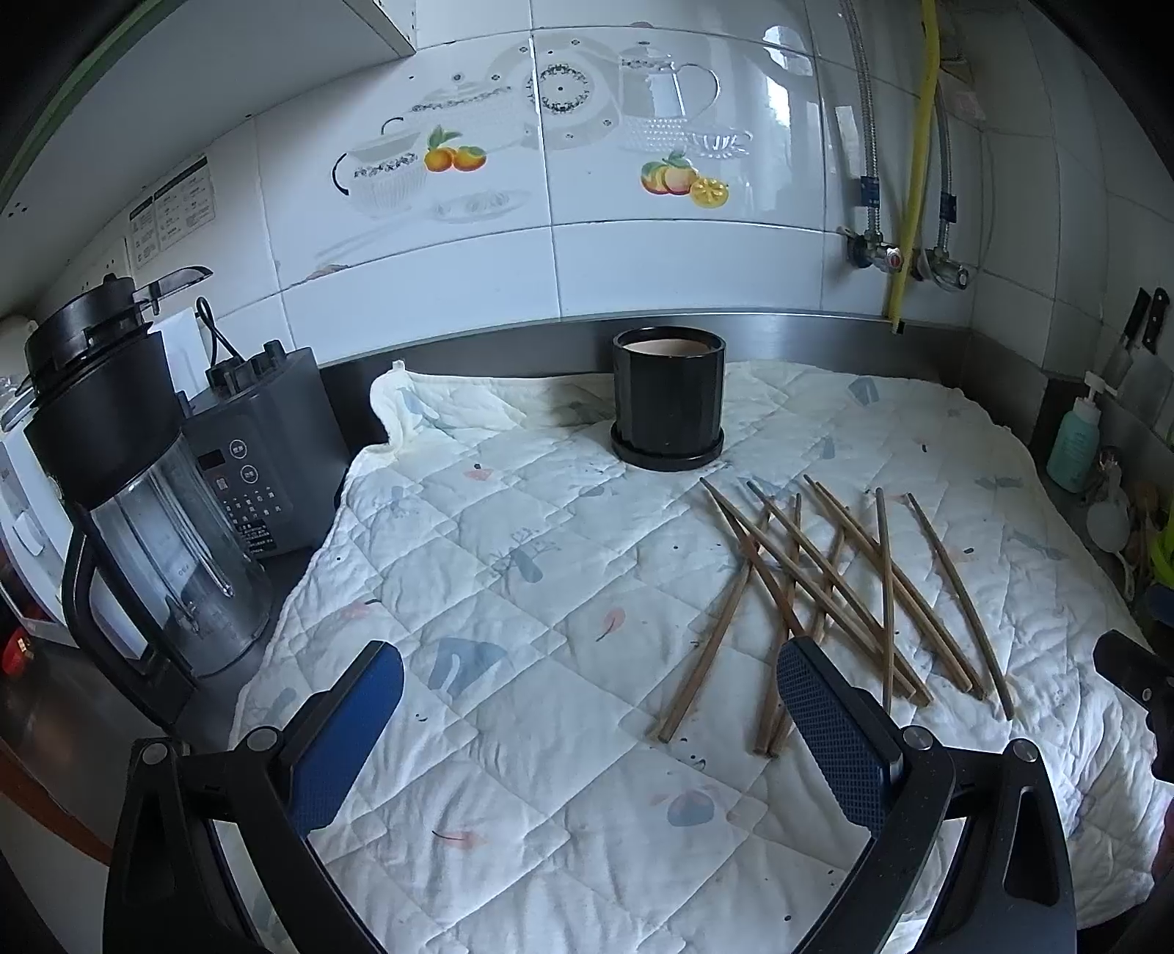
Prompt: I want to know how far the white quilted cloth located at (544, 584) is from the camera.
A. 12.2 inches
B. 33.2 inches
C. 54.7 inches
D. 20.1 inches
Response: A

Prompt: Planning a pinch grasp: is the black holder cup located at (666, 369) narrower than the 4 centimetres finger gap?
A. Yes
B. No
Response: B

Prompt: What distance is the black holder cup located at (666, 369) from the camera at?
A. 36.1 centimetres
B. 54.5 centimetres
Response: A

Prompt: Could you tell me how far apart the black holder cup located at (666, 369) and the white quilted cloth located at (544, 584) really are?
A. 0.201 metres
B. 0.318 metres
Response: A

